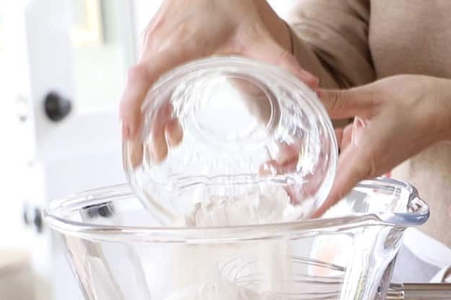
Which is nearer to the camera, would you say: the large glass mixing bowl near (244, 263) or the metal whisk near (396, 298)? The large glass mixing bowl sits closer.
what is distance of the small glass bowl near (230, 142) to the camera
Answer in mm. Approximately 1170 millimeters.
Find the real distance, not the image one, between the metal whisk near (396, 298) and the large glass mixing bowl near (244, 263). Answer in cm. roughly 22.9 centimeters
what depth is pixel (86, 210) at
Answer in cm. Around 120.0 centimeters.
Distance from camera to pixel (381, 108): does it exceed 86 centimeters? yes
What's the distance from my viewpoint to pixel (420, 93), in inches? Close to 48.8 inches.
